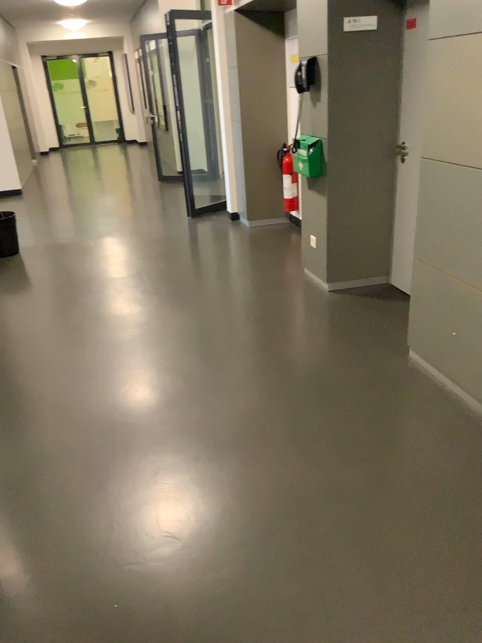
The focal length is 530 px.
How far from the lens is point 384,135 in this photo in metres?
3.58

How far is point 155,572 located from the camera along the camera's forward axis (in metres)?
1.77

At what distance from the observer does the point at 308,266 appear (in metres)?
4.15

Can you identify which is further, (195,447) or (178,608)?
(195,447)

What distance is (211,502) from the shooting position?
2.06 meters

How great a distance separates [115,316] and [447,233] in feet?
7.64

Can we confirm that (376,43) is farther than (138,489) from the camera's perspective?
Yes

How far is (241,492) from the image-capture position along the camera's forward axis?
2102 millimetres

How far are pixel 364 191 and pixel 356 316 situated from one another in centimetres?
91

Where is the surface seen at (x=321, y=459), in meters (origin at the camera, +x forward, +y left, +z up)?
(2.25, -0.34, -0.61)

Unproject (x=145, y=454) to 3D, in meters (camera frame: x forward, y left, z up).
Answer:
(2.36, 0.42, -0.62)

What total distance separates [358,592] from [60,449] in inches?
56.7

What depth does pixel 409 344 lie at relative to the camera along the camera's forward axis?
288 cm

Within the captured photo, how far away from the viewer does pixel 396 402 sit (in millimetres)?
2602

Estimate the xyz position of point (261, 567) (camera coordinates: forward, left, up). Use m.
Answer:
(1.77, -0.07, -0.84)

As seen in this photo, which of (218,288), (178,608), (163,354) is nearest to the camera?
(178,608)

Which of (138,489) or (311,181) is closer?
(138,489)

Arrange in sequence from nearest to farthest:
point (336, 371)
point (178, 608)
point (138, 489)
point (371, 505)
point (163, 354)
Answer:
point (178, 608) → point (371, 505) → point (138, 489) → point (336, 371) → point (163, 354)

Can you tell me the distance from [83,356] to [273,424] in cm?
138

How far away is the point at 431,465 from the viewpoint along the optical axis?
2166 mm

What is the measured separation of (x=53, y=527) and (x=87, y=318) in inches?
78.9

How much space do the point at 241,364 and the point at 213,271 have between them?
165cm

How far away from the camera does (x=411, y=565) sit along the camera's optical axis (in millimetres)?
1736
